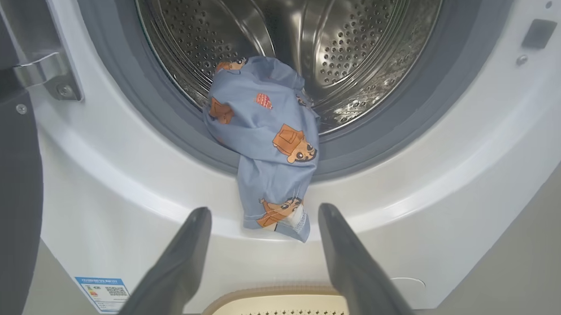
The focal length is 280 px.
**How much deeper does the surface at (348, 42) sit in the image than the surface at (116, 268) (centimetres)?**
24.7 centimeters

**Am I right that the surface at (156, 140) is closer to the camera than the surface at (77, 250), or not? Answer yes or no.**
yes

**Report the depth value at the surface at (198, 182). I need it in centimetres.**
30.2 centimeters

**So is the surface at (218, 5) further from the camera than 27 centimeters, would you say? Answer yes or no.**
yes

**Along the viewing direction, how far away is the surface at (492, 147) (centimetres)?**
28.7 centimeters

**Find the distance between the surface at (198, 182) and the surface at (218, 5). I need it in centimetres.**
39.5 centimeters

